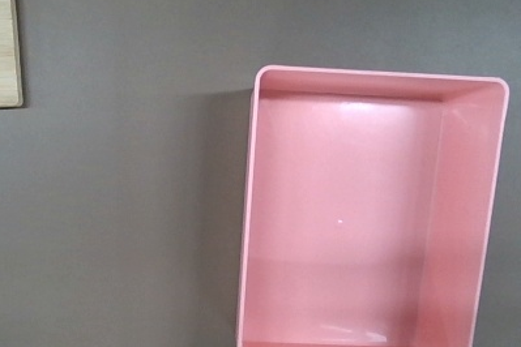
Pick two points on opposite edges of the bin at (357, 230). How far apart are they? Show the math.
Physical size ≈ 25.0 cm
Edge pixels: (244, 225), (488, 240)
Apparent size = √((488 − 244)² + (240 − 225)²) = 244 px
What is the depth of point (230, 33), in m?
0.55
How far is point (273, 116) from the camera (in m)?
0.57
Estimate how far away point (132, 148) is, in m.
0.57
